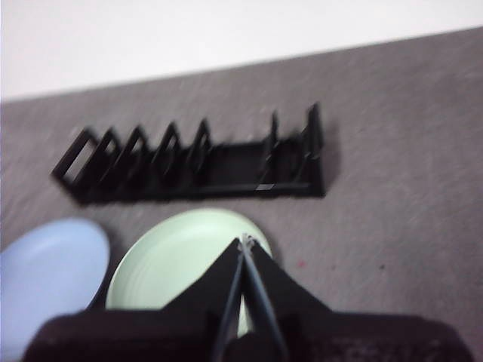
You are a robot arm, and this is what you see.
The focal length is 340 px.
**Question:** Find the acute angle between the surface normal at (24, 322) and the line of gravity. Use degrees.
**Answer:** 1

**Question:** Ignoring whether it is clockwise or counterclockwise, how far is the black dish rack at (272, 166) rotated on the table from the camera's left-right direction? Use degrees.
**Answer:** 11

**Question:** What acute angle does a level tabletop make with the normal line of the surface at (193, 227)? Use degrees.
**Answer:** 50

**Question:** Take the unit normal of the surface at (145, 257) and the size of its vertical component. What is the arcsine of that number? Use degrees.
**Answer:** 89

